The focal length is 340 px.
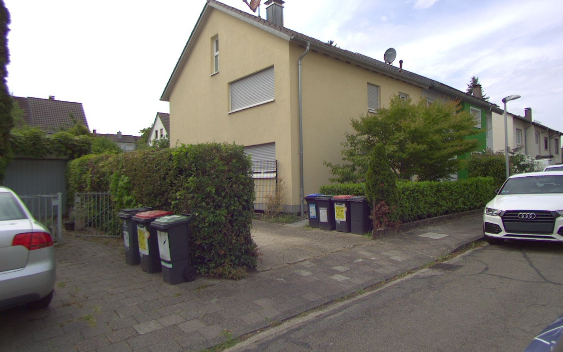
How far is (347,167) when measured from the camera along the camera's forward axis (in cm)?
1151

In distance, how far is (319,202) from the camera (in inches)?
369

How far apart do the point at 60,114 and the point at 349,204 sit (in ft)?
133

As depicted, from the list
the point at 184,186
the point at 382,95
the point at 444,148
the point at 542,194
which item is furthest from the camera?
the point at 382,95

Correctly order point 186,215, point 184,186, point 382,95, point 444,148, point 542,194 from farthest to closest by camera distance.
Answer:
point 382,95 > point 444,148 > point 542,194 > point 184,186 > point 186,215

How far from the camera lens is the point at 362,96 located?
562 inches

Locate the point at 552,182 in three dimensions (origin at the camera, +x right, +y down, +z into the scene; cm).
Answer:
(720, 17, 933)

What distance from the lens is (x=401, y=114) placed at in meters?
11.4

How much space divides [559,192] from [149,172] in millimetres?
8321

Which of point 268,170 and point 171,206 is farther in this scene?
point 268,170

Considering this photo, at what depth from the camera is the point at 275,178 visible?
39.7 feet

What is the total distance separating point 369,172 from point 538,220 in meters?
3.39

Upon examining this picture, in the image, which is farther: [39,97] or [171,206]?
[39,97]

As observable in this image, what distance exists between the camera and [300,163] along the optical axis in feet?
38.5

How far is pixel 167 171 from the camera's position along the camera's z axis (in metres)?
5.68

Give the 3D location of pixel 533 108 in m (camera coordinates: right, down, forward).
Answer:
(31.68, -8.15, 43.91)

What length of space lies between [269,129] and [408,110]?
468 cm

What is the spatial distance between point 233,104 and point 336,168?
18.3ft

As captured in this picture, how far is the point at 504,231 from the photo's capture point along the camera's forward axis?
7.27m

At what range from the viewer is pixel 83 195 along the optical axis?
10391 mm

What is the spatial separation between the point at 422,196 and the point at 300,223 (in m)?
3.47

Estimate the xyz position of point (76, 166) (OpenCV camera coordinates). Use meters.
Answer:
(-6.61, -0.30, 10.80)

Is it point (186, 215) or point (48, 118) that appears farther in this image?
point (48, 118)
